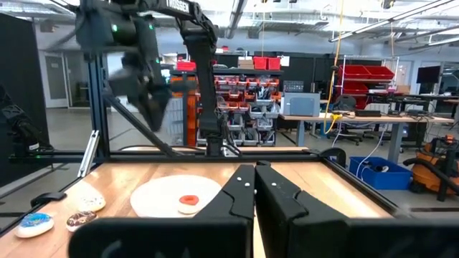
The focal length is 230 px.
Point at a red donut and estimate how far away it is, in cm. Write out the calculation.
Location: (188, 202)
Edge pixels: (179, 200), (199, 200)
Size in pixels = 199 - 179 = 20 px
Physical size ≈ 4.1 cm
Depth = focal length × physical size / size in pixels = 230 × 4.1 / 20 = 47.1 cm
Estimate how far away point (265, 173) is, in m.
0.09
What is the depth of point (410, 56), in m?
4.91
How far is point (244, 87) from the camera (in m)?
2.47
